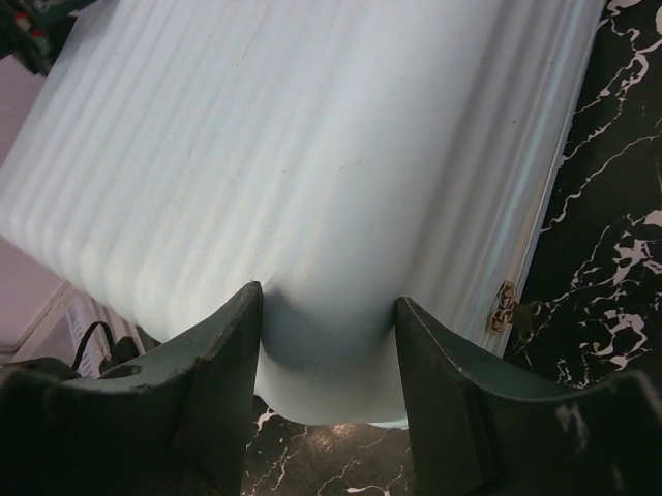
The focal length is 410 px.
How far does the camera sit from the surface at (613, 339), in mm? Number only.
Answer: 298
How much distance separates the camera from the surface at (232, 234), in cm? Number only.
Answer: 18.2
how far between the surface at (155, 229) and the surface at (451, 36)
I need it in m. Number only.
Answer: 0.169
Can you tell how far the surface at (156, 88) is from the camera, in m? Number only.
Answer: 0.253
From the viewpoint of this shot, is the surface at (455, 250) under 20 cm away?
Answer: Yes
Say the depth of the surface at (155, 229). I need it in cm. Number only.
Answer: 21.3
